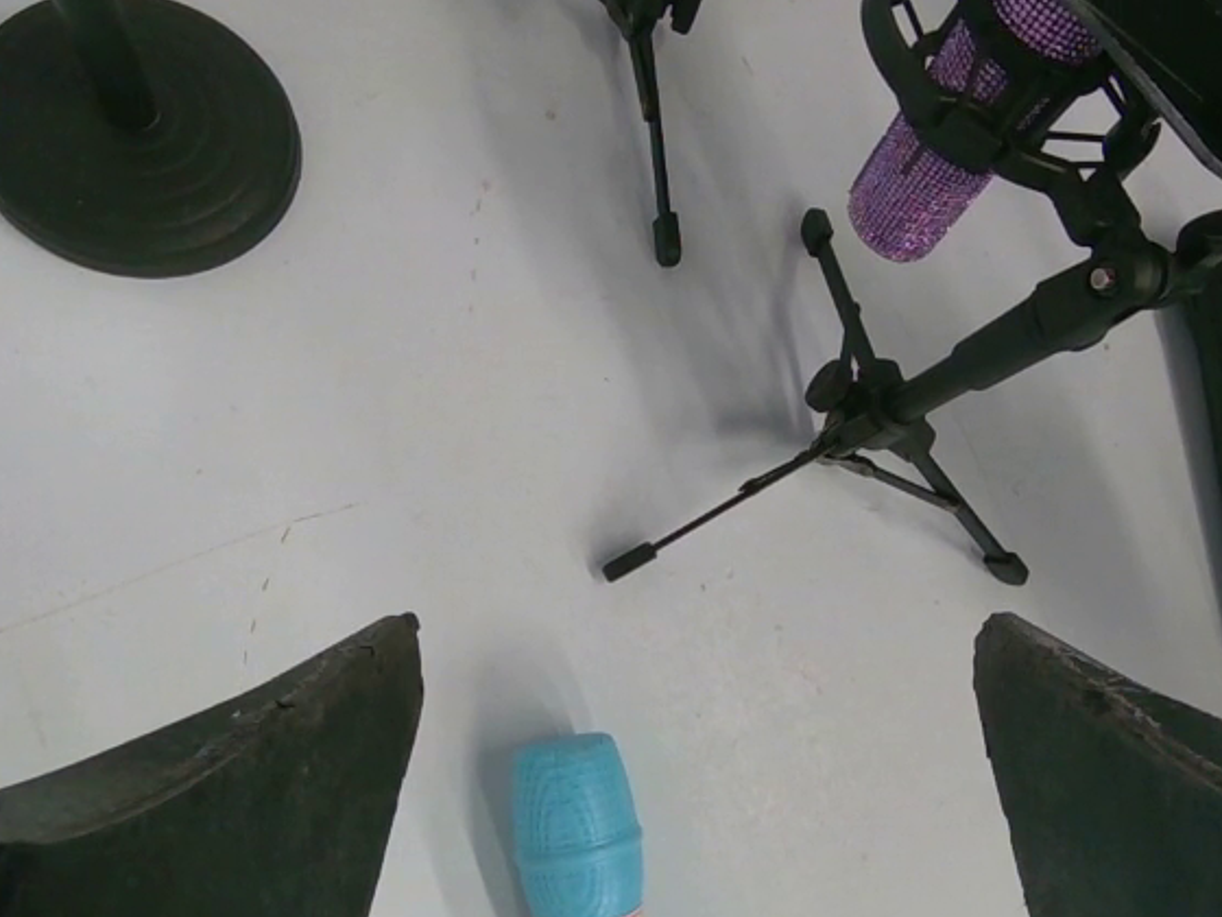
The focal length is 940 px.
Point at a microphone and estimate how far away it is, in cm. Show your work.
Position in the image: (574, 811)
Endpoints: (527, 894), (643, 885)
Span in pixels = sqrt((643 - 527)^2 + (894 - 885)^2) = 116 px
Actual span: about 3.9 cm
Distance from the camera = focal length * actual span / span in pixels = 940 * 3.9 / 116 = 31.6 cm
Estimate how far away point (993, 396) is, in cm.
46.4
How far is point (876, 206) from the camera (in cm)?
30.5
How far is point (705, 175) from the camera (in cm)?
43.3
